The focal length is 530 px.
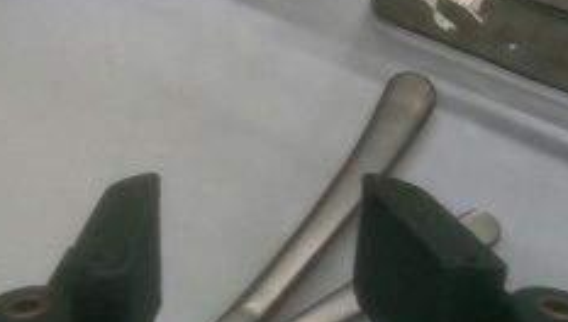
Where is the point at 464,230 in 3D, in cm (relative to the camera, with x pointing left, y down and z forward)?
(-2.6, 1.0, 8.1)

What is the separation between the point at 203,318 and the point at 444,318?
0.328 feet

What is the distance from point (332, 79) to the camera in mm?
204

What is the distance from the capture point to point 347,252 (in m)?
0.169

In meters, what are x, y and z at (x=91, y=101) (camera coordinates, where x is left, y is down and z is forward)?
(0.074, -0.023, 0.197)

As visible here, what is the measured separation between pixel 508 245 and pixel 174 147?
11.3 centimetres

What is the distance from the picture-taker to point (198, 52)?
21.0 cm

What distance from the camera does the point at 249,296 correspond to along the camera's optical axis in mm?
159

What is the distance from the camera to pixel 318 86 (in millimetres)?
202

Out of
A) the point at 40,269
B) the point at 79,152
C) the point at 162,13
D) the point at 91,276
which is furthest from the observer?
the point at 162,13

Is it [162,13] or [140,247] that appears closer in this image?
[140,247]

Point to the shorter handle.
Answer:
(479,228)

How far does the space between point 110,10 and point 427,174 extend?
0.474 ft

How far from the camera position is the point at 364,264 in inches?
3.65

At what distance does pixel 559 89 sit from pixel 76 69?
177mm

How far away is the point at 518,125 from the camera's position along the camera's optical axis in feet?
0.638

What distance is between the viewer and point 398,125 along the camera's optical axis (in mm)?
187

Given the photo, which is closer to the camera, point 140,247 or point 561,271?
point 140,247

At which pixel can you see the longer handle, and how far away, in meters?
(359, 159), 0.183 meters
